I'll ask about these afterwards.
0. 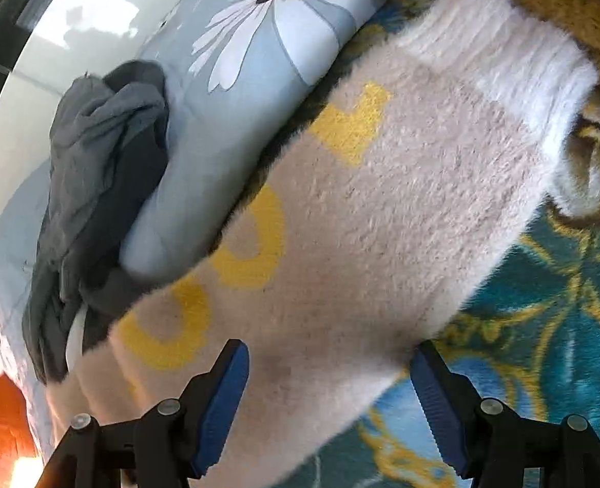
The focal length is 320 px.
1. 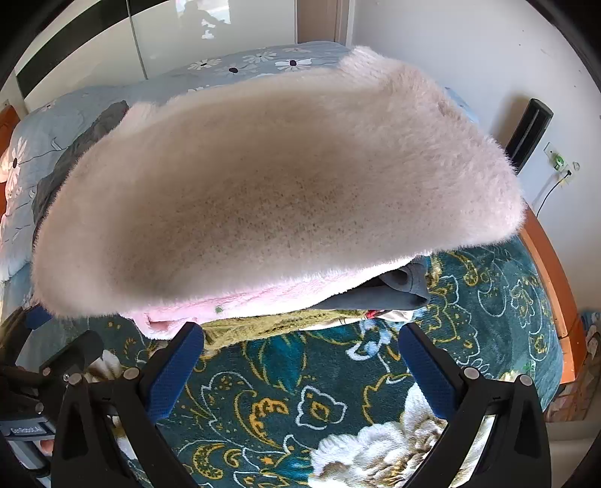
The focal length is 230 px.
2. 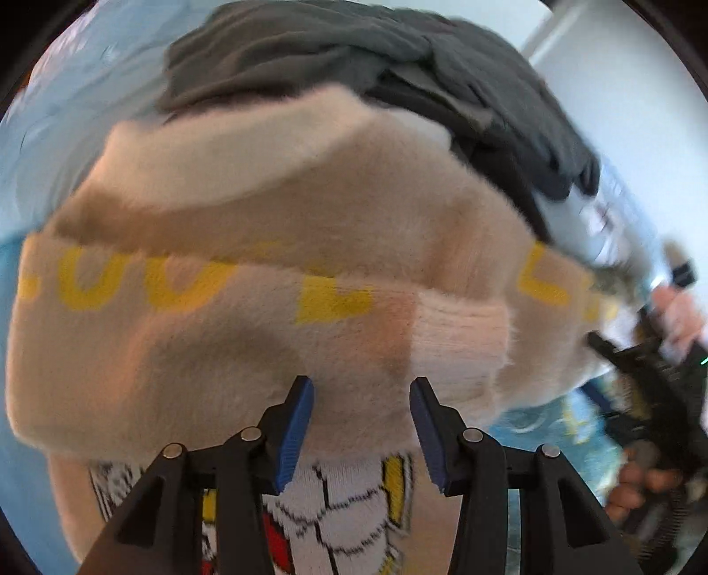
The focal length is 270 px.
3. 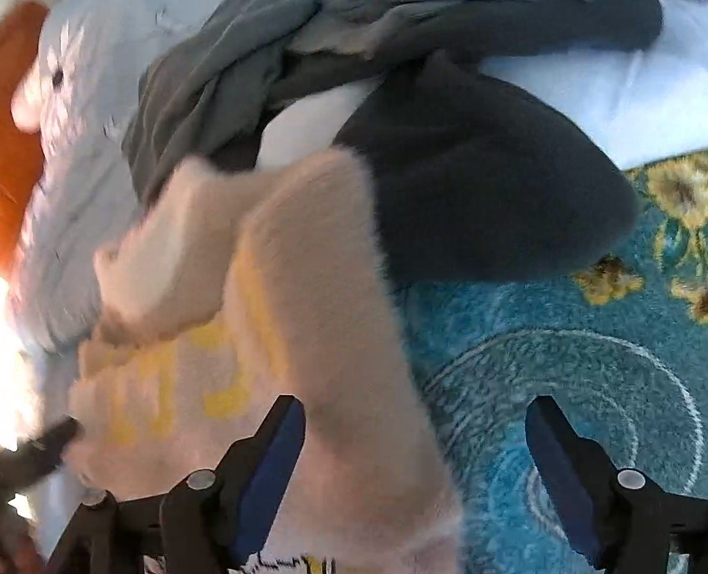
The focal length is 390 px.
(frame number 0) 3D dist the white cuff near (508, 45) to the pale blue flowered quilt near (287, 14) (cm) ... 13.0
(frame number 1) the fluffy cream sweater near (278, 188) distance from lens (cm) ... 8.4
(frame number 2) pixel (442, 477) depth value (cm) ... 6.5
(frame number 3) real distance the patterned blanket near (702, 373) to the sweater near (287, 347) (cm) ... 16.8
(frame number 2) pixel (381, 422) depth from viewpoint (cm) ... 12.0
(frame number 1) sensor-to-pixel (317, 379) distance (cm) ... 22.0
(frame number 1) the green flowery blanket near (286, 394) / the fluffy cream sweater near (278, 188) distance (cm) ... 21.5
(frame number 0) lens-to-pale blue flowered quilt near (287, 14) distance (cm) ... 15.9
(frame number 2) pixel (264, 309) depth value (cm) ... 10.9
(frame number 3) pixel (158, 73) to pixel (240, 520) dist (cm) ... 35.2
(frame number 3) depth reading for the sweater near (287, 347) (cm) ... 12.2
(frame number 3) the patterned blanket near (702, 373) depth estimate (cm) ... 11.3
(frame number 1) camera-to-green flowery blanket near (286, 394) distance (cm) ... 21.1
